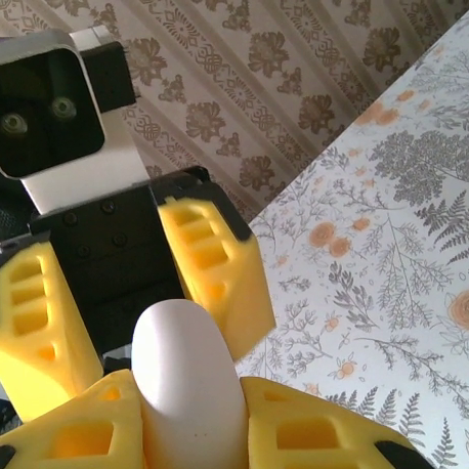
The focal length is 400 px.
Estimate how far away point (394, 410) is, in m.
0.359
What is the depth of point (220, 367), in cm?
7.9
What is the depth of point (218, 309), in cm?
11.0
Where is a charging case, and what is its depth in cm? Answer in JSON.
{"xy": [186, 359], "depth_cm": 7.8}
